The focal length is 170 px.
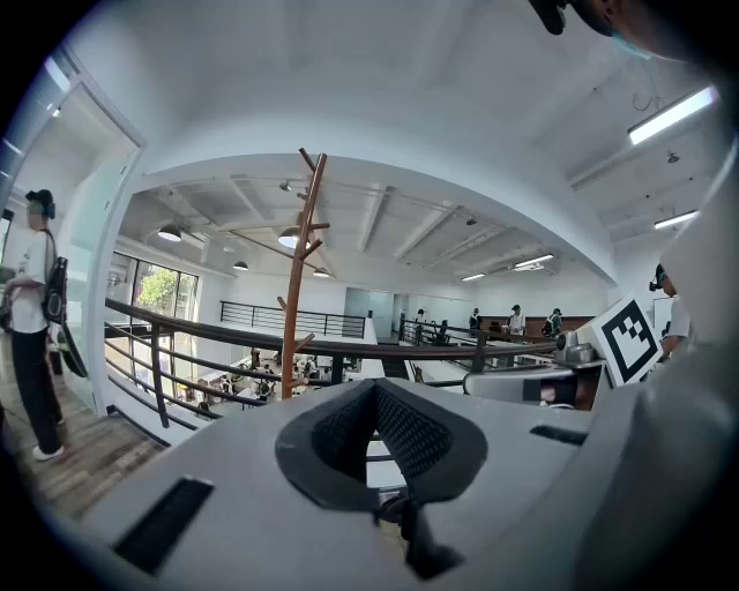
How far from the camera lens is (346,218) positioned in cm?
433.1

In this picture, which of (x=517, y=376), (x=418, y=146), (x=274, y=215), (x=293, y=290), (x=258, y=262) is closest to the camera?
(x=517, y=376)

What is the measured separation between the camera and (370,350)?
3.030 feet

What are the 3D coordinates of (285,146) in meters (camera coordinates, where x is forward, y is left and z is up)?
(0.937, 0.596, 1.042)

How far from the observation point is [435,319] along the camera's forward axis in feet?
21.492

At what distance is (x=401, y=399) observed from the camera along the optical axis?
0.255ft

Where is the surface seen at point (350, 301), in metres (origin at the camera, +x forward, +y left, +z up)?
(6.364, 0.738, -0.302)

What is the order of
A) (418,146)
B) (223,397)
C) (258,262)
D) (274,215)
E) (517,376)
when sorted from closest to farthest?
(517,376) < (223,397) < (418,146) < (274,215) < (258,262)

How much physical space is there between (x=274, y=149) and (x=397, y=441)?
1545mm

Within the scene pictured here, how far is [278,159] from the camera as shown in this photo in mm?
988

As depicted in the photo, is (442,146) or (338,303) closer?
(442,146)

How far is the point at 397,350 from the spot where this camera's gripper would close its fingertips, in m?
0.887

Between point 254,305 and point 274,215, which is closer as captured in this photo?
point 274,215

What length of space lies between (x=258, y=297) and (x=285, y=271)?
57.56 inches

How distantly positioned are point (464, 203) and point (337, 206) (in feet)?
10.431

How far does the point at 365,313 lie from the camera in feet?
21.085

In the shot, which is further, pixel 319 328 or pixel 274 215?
pixel 319 328

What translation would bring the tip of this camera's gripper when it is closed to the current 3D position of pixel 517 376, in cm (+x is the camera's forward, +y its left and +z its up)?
(0.9, -12.3, -2.1)

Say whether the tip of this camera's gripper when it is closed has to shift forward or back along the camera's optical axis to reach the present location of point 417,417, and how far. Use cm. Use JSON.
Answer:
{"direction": "back", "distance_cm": 4.5}

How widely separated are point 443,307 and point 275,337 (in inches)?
264.52

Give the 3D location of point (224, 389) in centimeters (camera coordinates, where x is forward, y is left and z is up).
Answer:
(413.3, 459.8, -303.3)

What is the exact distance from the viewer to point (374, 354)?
3.012 feet

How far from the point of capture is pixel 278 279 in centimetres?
596.2

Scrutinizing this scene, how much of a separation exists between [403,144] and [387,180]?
30.5 cm

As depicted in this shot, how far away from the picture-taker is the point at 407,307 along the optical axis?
6.593 m

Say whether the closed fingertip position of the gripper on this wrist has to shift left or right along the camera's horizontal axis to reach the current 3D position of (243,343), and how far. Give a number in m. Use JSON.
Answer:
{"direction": "left", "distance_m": 0.723}

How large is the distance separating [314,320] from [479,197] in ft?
19.460
